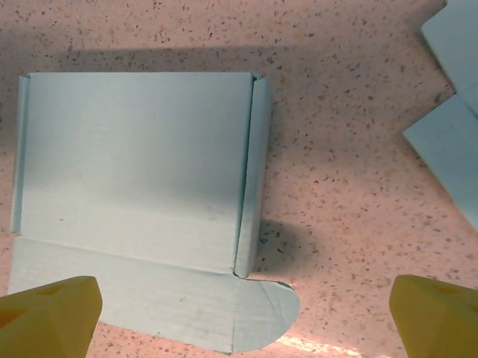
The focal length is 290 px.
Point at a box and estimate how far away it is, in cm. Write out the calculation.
Location: (134, 156)
Edges: (153, 72), (153, 335)
Size in pixels = 335 - 72 = 263 px
True size: about 14.5 cm
Depth = focal length * true size / size in pixels = 290 * 14.5 / 263 = 16.0 cm
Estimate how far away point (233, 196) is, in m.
0.15
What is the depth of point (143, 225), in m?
0.16
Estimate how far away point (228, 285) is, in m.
0.15
